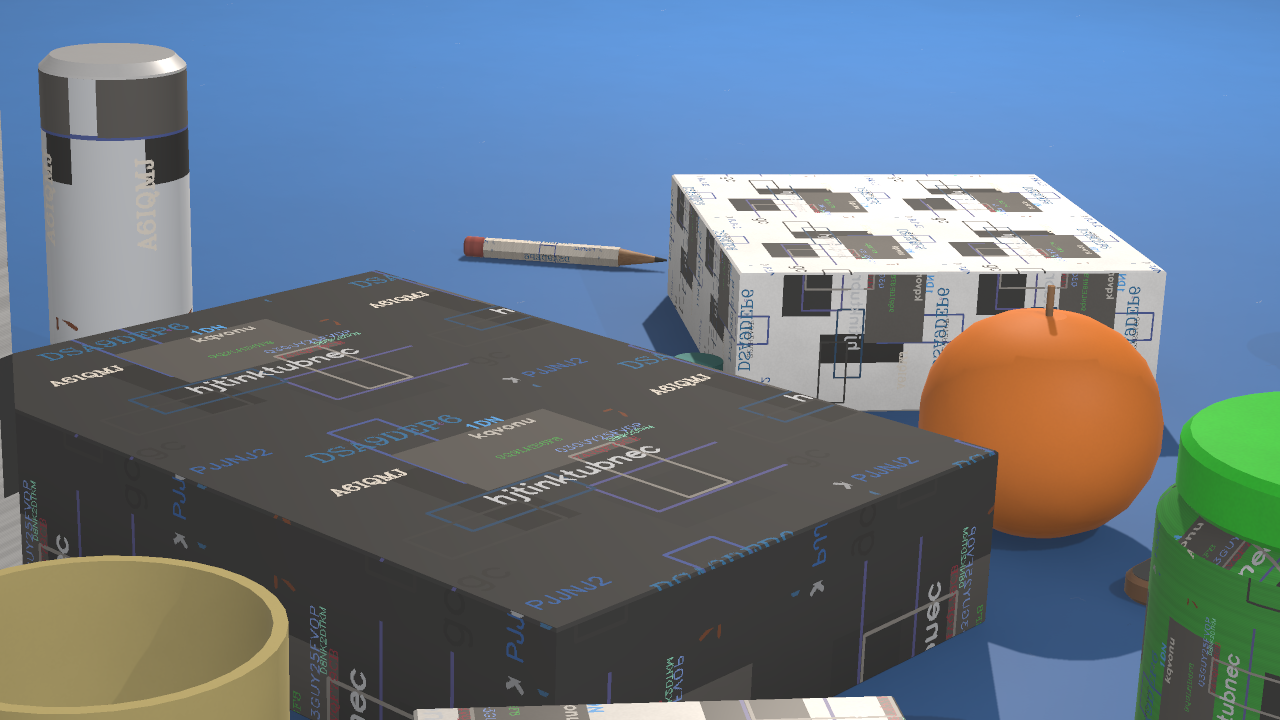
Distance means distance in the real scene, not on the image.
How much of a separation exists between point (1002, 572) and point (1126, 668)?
0.08m

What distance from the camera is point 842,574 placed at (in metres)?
0.65

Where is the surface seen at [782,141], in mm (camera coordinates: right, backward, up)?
(85, -1401, 131)

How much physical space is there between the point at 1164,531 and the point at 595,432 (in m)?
0.23

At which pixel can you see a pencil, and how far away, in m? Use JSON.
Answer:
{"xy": [554, 252], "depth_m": 1.109}

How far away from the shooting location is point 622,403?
0.73 meters

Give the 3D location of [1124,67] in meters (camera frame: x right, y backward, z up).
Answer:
(0.349, -1.689, 0.211)

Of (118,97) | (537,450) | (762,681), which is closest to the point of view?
(762,681)

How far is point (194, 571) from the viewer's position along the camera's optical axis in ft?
1.64

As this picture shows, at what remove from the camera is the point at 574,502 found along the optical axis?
64.8 cm

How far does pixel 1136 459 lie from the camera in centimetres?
76.0

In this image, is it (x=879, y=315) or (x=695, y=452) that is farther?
(x=879, y=315)

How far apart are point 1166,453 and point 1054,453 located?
0.14 meters

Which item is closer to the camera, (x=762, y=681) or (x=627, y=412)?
(x=762, y=681)

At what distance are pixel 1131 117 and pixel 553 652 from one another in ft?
3.36

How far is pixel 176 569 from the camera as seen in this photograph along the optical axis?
503 millimetres

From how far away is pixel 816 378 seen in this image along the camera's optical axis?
905mm

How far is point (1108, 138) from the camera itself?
144.1cm
